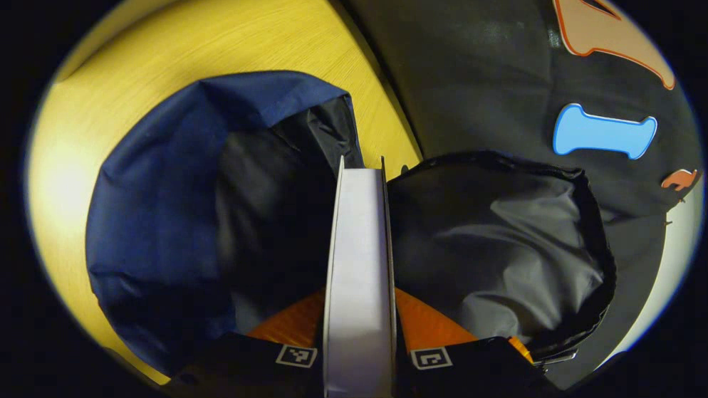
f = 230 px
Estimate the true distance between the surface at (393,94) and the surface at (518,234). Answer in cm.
45.0 cm

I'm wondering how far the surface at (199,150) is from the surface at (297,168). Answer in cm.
10.2 cm

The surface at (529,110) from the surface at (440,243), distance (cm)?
36.2 cm

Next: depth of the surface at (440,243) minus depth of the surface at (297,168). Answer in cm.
-5.5 cm

